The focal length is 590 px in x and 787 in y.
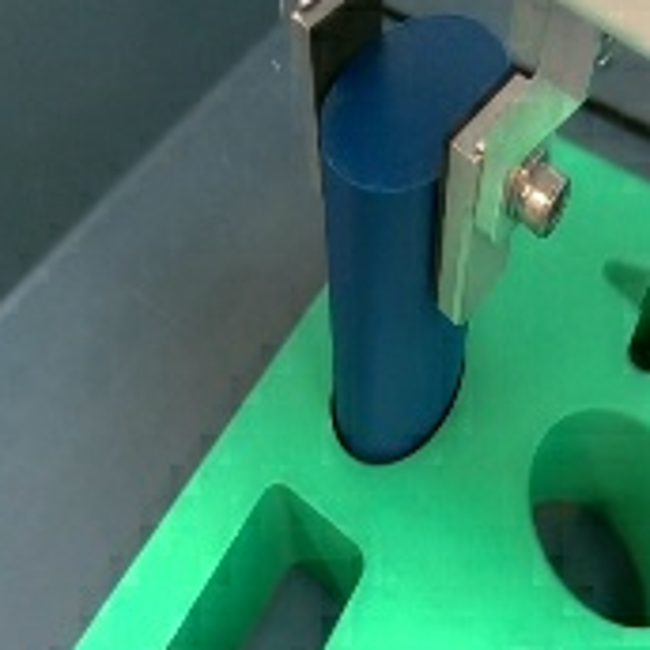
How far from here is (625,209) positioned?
0.730ft

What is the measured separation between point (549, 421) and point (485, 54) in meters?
0.09

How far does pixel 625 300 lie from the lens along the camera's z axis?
0.20 metres

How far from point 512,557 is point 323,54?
0.11 metres

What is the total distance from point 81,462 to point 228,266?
9.3 centimetres

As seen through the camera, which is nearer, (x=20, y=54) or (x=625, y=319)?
(x=625, y=319)

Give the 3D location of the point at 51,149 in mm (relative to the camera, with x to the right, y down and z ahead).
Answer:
(-127, -61, 286)

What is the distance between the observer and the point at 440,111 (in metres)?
0.12

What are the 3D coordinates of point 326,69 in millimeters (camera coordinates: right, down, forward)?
(1, -41, 128)

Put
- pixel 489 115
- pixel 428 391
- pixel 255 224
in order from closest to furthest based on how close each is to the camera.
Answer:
pixel 489 115 < pixel 428 391 < pixel 255 224

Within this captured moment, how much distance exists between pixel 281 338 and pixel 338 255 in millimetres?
136

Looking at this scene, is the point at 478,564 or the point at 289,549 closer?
the point at 478,564

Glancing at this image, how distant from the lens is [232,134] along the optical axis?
0.33m

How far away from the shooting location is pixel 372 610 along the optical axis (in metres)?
0.16

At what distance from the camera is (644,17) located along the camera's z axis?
0.07 metres

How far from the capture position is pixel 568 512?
21.6 centimetres

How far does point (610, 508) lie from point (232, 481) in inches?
5.42

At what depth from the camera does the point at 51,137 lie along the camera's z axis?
11.19 inches

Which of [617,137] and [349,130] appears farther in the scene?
[617,137]

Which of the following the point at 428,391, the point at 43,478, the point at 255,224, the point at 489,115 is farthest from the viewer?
the point at 255,224

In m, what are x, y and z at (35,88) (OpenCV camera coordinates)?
(-0.128, -0.079, 0.274)

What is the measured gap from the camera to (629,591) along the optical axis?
0.661ft

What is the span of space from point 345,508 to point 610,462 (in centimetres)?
9.6
